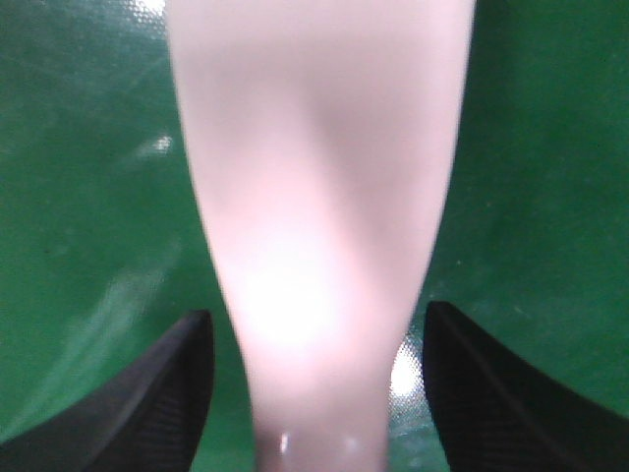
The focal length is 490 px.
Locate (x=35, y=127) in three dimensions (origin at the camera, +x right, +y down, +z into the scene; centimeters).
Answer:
(-7.6, -2.5, 13.3)

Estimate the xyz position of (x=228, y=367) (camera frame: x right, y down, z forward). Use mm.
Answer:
(-29, 50, 164)

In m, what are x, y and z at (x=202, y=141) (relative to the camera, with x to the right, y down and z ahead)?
(-0.022, -0.015, 0.095)

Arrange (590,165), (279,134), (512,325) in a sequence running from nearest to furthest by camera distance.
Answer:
(279,134) → (590,165) → (512,325)

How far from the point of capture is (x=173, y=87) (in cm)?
12.6

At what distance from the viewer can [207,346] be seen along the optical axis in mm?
112

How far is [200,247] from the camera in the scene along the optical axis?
0.484 feet

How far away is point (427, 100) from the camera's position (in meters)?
0.090

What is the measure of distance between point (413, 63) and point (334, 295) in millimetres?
43

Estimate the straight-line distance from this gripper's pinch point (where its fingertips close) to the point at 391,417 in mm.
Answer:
66

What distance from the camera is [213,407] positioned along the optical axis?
173 millimetres

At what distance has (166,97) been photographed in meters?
0.128

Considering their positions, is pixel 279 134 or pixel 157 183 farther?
pixel 157 183

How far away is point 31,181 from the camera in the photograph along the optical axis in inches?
5.51

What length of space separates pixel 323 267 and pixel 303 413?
0.033 meters

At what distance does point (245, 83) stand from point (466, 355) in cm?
6.3

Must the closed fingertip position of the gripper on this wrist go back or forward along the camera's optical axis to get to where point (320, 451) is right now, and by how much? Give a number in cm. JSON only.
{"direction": "back", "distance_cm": 1.8}

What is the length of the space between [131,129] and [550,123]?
0.366 ft

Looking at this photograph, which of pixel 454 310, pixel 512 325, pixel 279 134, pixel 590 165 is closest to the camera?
pixel 279 134

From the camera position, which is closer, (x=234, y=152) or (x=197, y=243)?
(x=234, y=152)

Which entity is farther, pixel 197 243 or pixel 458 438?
pixel 197 243

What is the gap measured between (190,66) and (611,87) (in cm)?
10.4

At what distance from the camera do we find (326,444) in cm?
10.2

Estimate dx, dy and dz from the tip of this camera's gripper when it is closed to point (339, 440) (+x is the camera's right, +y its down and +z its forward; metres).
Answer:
(0.005, 0.016, -0.018)

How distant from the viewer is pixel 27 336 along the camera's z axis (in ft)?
0.539

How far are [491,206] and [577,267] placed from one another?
34 millimetres

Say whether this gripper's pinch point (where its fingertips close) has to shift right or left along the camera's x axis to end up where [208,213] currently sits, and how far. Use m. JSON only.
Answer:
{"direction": "left", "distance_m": 0.021}
